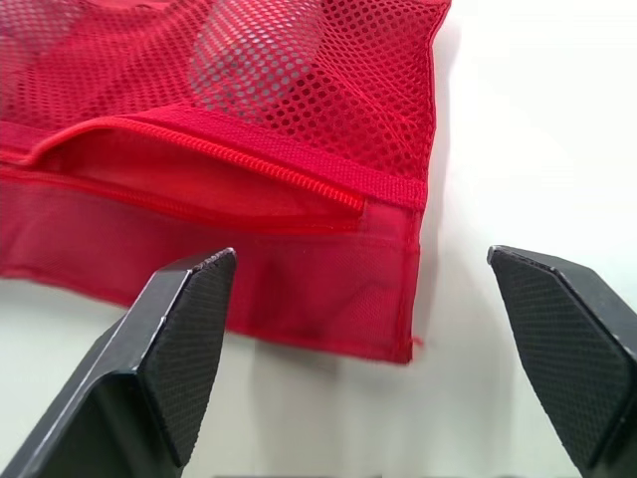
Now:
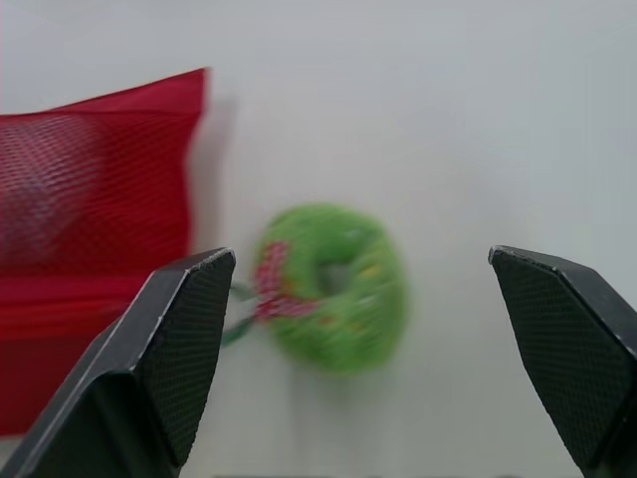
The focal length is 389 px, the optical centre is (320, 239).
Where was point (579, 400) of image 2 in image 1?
on the gripper
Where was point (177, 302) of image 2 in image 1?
on the gripper
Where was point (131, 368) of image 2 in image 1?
on the gripper
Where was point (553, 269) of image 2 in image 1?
on the gripper
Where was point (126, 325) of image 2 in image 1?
on the gripper
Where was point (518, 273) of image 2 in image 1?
on the gripper
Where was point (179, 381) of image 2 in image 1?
on the gripper
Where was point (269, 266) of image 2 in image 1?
out of view
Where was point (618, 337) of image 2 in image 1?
on the gripper
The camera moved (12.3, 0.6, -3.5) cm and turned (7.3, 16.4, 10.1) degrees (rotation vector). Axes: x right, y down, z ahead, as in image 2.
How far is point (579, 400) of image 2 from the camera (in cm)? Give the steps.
Same point in image 1: it moves with the camera, so can't triangulate
Depth by eye: about 6.8 cm
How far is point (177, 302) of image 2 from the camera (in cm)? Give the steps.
Same point in image 1: it moves with the camera, so can't triangulate
Depth by eye: about 6.7 cm
